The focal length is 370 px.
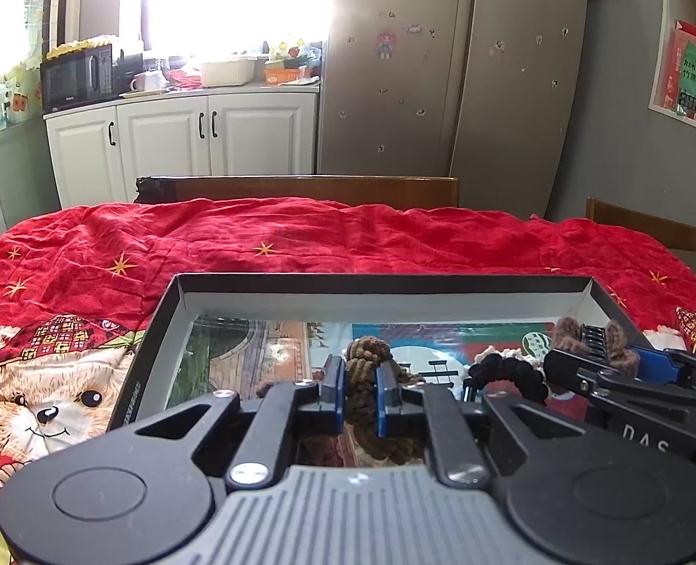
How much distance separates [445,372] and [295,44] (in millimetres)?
1660

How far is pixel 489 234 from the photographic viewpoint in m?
0.378

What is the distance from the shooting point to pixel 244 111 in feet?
4.519

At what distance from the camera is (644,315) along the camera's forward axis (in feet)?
0.904

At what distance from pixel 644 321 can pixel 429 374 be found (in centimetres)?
23.9

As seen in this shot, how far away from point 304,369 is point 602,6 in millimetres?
1587

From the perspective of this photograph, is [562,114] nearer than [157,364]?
No

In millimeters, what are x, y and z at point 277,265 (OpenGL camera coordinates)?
(-58, 14, -300)

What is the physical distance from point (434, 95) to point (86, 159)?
156.4 cm

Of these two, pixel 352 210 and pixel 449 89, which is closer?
pixel 352 210

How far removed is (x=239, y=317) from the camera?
24.0 cm

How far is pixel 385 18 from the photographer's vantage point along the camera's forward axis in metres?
0.918

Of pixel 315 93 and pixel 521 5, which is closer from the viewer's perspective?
pixel 521 5

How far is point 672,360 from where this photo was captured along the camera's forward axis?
14.1 cm

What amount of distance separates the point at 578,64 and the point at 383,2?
75.6 centimetres

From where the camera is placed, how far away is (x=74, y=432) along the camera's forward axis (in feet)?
0.521

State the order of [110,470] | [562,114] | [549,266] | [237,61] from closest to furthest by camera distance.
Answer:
[110,470] → [549,266] → [562,114] → [237,61]

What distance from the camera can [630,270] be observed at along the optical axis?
1.155 feet

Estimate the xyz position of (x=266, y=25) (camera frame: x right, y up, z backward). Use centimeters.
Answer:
(-42.6, 130.1, -152.9)

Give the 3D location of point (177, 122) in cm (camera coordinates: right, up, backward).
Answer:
(-73.3, 67.6, -136.2)

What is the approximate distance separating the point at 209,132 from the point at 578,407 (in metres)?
1.590

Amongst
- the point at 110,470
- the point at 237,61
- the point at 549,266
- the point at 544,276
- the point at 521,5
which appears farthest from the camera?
the point at 237,61

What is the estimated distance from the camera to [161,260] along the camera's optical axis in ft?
0.966
